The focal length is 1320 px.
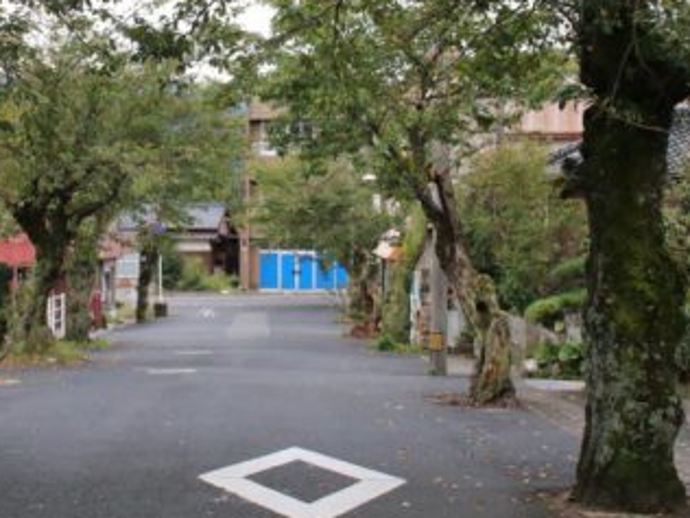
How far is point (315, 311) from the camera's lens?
215ft

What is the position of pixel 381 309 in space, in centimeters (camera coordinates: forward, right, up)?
(4594, 117, -168)

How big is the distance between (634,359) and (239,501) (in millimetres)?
3306

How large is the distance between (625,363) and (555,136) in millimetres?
32823

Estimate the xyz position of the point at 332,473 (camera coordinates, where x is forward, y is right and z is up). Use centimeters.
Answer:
(1246, -13, -196)

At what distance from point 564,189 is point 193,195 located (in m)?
23.3

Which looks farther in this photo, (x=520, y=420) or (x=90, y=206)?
(x=90, y=206)

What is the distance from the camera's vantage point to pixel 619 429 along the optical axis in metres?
10.7

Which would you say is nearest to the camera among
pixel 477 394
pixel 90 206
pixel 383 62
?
pixel 383 62

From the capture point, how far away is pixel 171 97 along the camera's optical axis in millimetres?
30720

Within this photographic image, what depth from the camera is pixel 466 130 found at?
21.0 metres

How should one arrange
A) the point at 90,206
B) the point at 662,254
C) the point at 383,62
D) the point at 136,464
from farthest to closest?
the point at 90,206 → the point at 383,62 → the point at 136,464 → the point at 662,254

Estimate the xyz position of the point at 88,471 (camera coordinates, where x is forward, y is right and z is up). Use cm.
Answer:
(1246, -243, -199)

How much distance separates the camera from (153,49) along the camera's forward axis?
11.3 meters

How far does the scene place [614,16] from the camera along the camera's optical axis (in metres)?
10.1

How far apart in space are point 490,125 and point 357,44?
1.64 metres

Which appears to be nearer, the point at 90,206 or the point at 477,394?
the point at 477,394

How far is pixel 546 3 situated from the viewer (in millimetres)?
10775

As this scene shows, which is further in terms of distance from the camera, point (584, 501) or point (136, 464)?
point (136, 464)

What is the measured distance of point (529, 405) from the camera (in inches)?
813

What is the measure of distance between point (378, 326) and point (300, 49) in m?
32.1

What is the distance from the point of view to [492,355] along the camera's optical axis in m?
20.4

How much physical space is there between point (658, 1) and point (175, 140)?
2201cm
